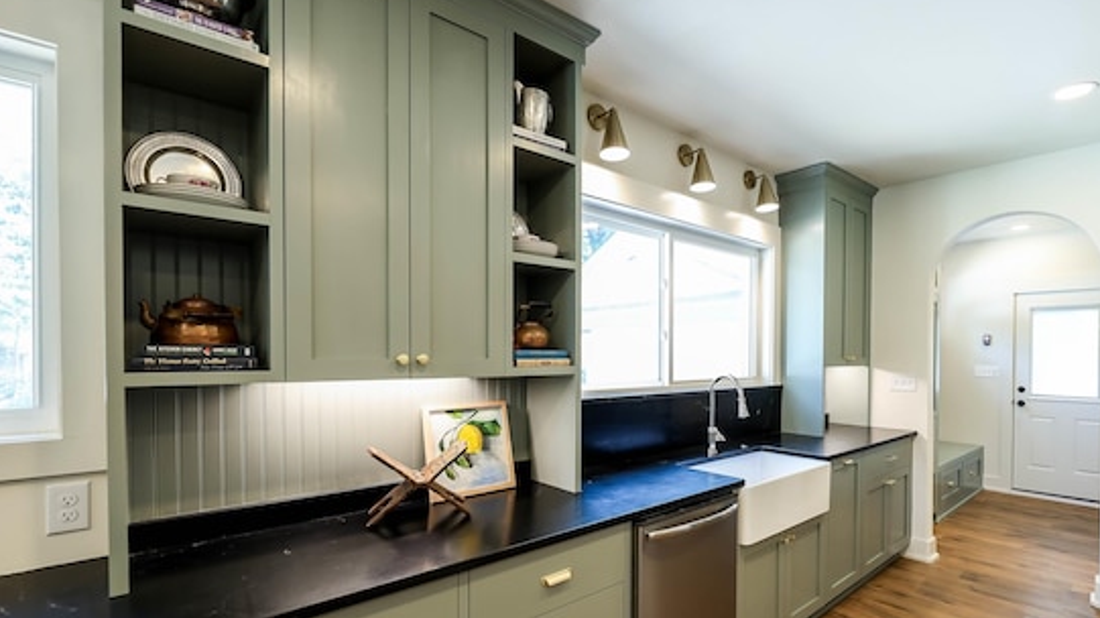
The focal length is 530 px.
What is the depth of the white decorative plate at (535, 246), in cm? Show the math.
Edges: (512, 241), (558, 249)
Actual span ≈ 16.4 cm
Span in pixels = sqrt((558 - 512)^2 + (249 - 241)^2) = 47 px
Distance from the camera = focal length * actual span / span in pixels = 530 * 16.4 / 47 = 184.9 cm
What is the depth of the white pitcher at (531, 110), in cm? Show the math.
Edges: (533, 85), (533, 132)
Actual span ≈ 16.3 cm
Span in pixels = 132 - 85 = 47 px
Distance from the camera = focal length * actual span / span in pixels = 530 * 16.3 / 47 = 183.8 cm
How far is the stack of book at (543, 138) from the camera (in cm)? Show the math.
Edges: (511, 129), (567, 146)
Actual span ≈ 20.3 cm
Span in pixels = sqrt((567 - 511)^2 + (146 - 129)^2) = 59 px
Distance from the camera = focal length * actual span / span in pixels = 530 * 20.3 / 59 = 182.4 cm
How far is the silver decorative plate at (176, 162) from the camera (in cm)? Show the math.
Edges: (123, 166), (242, 178)
Actual span ≈ 29.7 cm
Span in pixels = sqrt((242 - 123)^2 + (178 - 166)^2) = 120 px
Distance from the camera = focal length * actual span / span in pixels = 530 * 29.7 / 120 = 131.2 cm
